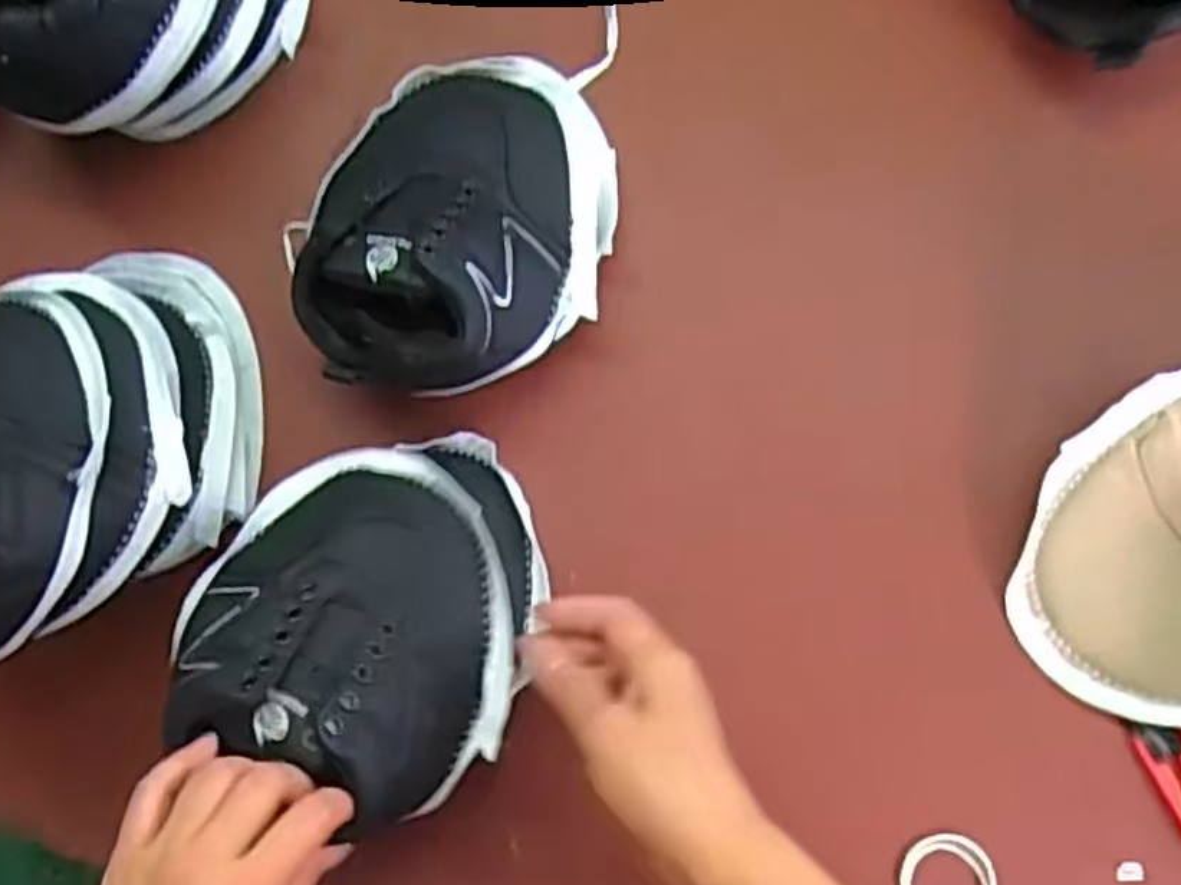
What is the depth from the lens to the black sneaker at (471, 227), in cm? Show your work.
Edges: (457, 63), (455, 396)
True span across the view ≈ 18.5 cm
Apparent span = √((457 − 455)² + (396 − 63)²) = 333 px
Focal length ≈ 1040 px
Distance = focal length × true span / apparent span = 1040 × 18.5 / 333 = 57.8 cm
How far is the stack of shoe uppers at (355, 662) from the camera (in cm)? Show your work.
Edges: (355, 448), (355, 841)
True span across the view ≈ 20.3 cm
Apparent span = 841 − 448 = 393 px
Distance = focal length × true span / apparent span = 1040 × 20.3 / 393 = 53.7 cm
